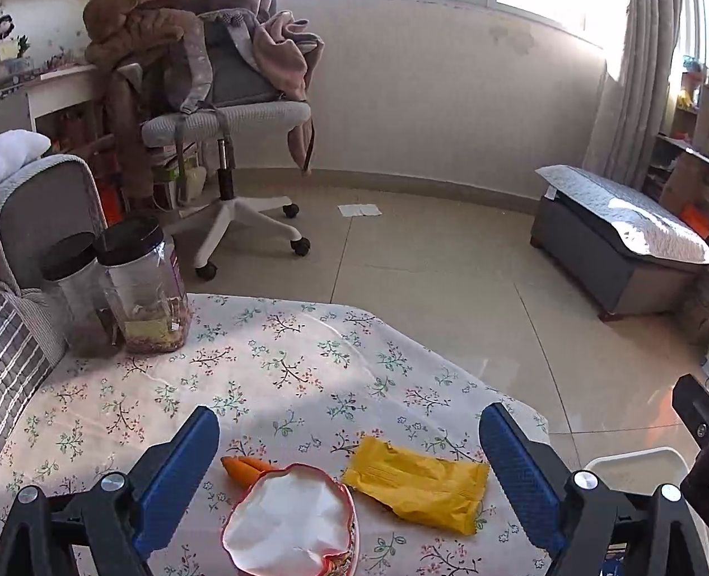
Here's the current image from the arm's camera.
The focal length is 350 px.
Q: Quick one: depth of pixel column 431, row 358, in cm? Answer in a sentence.
A: I'd say 45.5 cm.
Q: Who's closer to the camera, pixel column 474, row 276 or pixel column 540, row 368? Tell me briefly.
A: pixel column 540, row 368
Q: What's the spatial distance between pixel column 579, row 492 and pixel column 299, row 540, in cm? Tell me briefly.
A: roughly 17.7 cm
Q: What's the length of the vector from pixel column 540, row 368 to pixel column 431, row 358, in cm? Tell me briefly.
A: Roughly 49.5 cm in a straight line.
